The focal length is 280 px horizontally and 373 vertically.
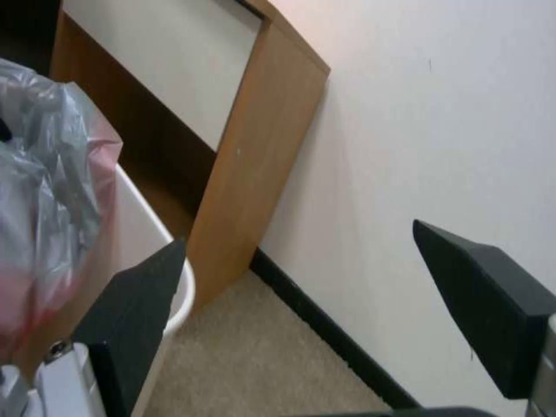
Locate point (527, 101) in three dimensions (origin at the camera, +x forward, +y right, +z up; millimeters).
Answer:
(521, 465, 152)

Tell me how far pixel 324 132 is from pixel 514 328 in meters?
0.62

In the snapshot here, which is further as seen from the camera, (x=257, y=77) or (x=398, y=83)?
(x=398, y=83)

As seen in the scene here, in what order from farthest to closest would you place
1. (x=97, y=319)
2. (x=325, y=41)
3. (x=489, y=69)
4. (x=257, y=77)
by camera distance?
(x=325, y=41)
(x=489, y=69)
(x=257, y=77)
(x=97, y=319)

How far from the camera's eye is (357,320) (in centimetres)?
71.1

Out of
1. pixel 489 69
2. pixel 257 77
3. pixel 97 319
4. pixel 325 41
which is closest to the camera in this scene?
pixel 97 319

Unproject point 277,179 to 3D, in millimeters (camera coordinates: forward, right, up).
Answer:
(653, -3, 52)

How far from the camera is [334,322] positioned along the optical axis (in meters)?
0.74

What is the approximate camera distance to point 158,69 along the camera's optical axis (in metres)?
0.43

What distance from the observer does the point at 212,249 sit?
20.51 inches

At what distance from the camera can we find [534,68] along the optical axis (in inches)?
20.09

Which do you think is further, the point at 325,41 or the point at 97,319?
the point at 325,41

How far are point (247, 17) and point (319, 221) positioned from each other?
1.416 ft

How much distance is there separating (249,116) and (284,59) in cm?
8.4

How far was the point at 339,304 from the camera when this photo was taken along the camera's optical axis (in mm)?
724

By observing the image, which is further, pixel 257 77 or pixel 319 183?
pixel 319 183

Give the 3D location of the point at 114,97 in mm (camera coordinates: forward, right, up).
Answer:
(639, -373, 193)

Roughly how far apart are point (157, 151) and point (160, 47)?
16.47 inches

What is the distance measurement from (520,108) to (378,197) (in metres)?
0.28

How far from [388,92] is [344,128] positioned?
0.11m

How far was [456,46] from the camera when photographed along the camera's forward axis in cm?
55.1

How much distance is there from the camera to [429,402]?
0.66 m

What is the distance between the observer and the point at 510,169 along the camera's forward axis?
0.54m
